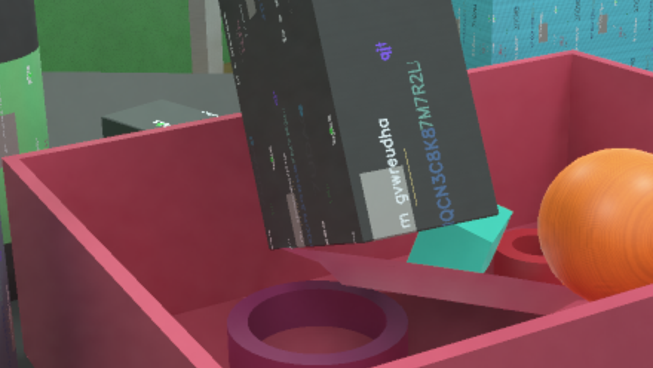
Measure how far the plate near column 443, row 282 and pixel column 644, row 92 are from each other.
About 249 millimetres apart.

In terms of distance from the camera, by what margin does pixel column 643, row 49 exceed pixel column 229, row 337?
About 264 millimetres further away.

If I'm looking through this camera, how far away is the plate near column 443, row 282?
The camera is 561 millimetres from the plate near column 443, row 282.

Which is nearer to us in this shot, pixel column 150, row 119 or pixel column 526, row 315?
Pixel column 526, row 315 is nearer the lens.

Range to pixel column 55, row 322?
I'd estimate 569 millimetres.

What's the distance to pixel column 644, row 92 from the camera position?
Looks like 736 millimetres.

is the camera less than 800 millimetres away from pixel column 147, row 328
Yes.

